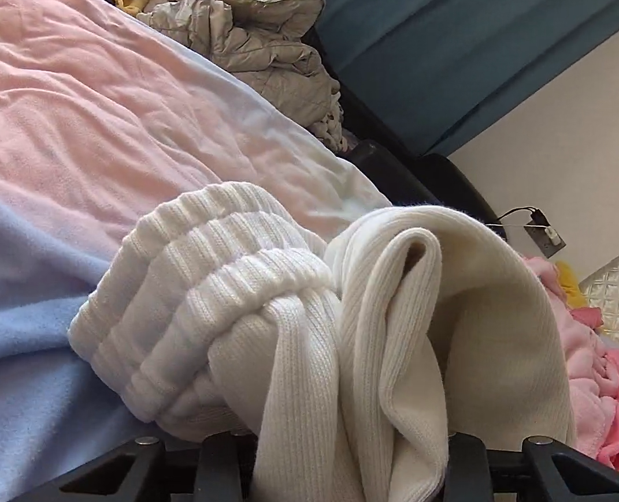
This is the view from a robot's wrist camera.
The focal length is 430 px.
the point at 150,56 depth from viewpoint - 31 cm
camera-to-point at 229,380 distance - 10 cm
the point at 355,193 farther than the point at 377,466 by - 40 cm
the point at 220,308 camera range - 10 cm
the point at 571,153/the point at 336,292 closer to camera - the point at 336,292
